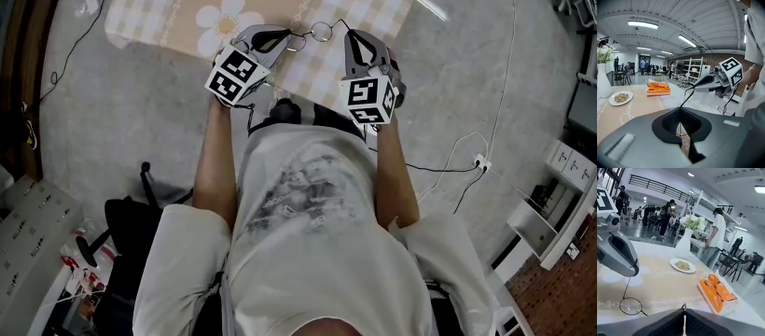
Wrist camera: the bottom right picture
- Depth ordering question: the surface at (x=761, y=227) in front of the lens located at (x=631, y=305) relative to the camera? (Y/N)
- N
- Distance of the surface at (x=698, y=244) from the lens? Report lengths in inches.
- Close to 70.8 in.
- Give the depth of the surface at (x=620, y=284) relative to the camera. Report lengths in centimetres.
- Depth: 23.7 cm.
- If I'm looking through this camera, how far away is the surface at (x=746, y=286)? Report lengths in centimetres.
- 243.9 cm or so.
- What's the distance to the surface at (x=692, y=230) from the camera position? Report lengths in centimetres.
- 57.1 cm or so.
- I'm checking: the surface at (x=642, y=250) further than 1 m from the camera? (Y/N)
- N
